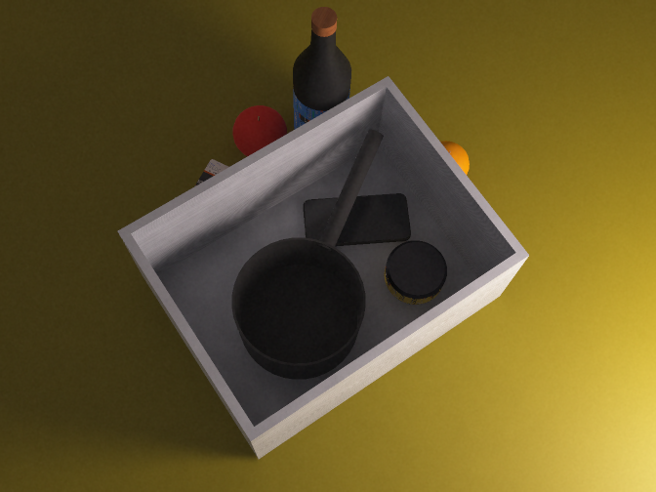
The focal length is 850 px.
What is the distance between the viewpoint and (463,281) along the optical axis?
47.20 inches

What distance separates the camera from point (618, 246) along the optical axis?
4.025ft

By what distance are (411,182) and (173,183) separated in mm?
344

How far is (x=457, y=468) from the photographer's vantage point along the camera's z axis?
1112 millimetres

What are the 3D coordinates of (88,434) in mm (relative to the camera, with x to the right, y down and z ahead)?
(-310, 244, 1116)

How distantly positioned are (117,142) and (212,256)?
0.756ft

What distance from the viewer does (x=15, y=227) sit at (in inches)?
47.76

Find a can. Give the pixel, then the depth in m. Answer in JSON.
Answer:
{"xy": [415, 272], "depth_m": 1.165}

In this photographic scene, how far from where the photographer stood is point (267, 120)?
1204mm

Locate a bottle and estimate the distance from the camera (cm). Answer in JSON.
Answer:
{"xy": [320, 70], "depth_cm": 105.9}

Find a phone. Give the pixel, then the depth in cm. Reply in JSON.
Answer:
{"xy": [362, 220], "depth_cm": 121.9}

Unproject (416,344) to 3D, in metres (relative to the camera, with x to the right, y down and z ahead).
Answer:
(0.114, 0.126, 1.094)

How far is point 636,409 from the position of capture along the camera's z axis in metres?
1.144

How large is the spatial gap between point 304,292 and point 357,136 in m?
0.231

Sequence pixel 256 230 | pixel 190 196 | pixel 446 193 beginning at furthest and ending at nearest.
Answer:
1. pixel 256 230
2. pixel 446 193
3. pixel 190 196

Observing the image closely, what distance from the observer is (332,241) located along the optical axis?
3.657 ft

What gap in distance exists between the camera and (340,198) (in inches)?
44.31

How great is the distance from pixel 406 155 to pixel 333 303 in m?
0.229

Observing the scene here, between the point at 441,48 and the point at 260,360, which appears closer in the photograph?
the point at 260,360

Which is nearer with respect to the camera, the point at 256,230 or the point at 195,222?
the point at 195,222

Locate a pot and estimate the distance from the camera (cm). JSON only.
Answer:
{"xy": [305, 293], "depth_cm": 118.3}
